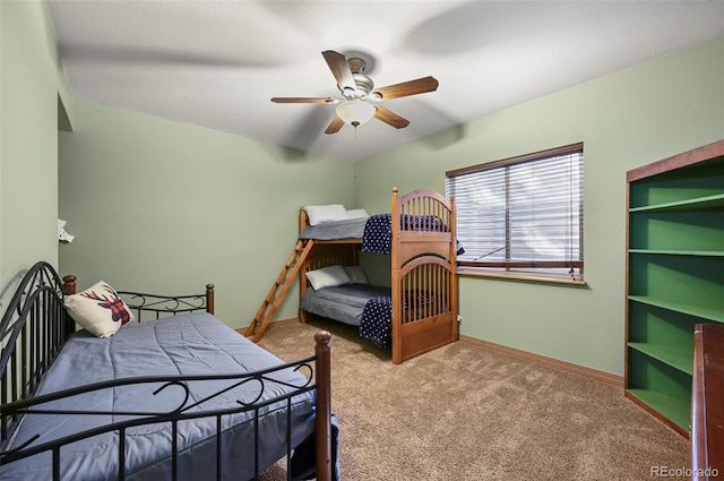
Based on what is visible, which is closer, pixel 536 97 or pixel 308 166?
pixel 536 97

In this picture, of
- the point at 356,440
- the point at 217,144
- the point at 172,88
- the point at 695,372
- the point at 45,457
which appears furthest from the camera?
the point at 217,144

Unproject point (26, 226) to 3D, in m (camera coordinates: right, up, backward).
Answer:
(-1.42, 0.06, -1.25)

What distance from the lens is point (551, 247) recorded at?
8.48 ft

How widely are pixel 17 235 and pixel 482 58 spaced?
2.58 metres

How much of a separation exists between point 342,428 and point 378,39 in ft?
7.50

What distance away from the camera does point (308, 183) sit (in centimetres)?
396

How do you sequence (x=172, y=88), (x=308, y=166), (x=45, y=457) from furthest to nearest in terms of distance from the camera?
(x=308, y=166) → (x=172, y=88) → (x=45, y=457)

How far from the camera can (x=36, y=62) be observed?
136 cm

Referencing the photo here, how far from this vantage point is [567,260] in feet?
8.17

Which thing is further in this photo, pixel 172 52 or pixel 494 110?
pixel 494 110

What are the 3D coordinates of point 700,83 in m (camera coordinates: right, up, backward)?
(2.10, 0.97, -1.83)

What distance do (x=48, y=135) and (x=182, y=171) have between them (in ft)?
4.95

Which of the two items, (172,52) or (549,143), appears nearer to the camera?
(172,52)

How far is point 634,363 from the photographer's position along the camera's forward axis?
2002 millimetres

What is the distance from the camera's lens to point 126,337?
1833 mm

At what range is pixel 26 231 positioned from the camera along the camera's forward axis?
49.5 inches

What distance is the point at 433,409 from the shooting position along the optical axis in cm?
186

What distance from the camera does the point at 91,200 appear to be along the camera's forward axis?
8.50ft

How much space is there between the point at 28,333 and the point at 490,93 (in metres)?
3.27

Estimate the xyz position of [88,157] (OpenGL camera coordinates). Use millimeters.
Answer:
(-2378, 719, -2580)

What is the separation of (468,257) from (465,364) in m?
1.13

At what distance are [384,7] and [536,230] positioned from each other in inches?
84.8
